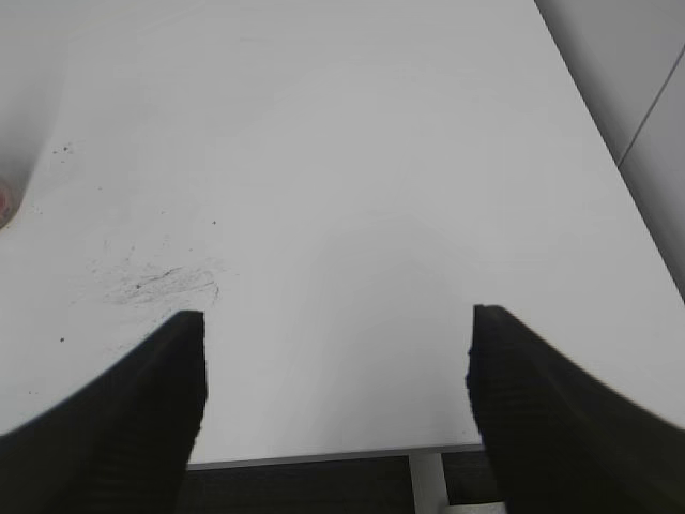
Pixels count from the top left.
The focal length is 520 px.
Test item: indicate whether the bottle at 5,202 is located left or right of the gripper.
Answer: Left.
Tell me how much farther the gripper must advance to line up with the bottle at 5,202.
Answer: 31.9 centimetres.
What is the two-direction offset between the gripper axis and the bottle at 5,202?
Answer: Left: 27.1 centimetres, down: 8.3 centimetres.
